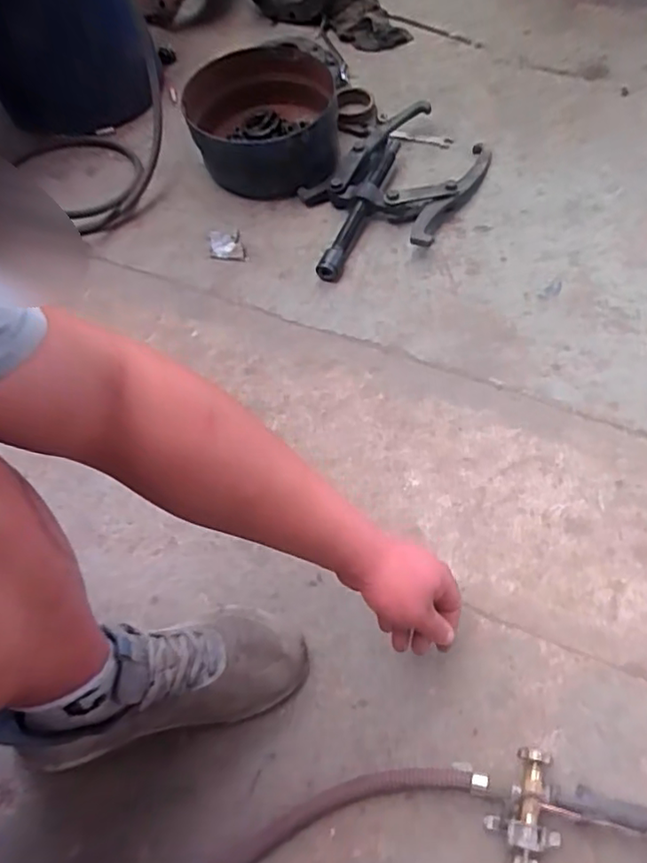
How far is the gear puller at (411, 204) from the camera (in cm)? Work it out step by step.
Opposite edges: (317, 275), (482, 142)
Physical span: about 35.6 cm
Span in the image = sqrt((482 - 317)^2 + (275 - 142)^2) = 212 px
Focal length: about 600 px
Distance from the camera = focal length * physical span / span in the image = 600 * 35.6 / 212 = 100.8 cm
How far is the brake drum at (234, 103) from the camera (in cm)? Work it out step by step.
Opposite edges: (182, 112), (337, 112)
Physical span: about 27.7 cm
Span in the image = 337 - 182 = 155 px
Distance from the camera = focal length * physical span / span in the image = 600 * 27.7 / 155 = 107.2 cm
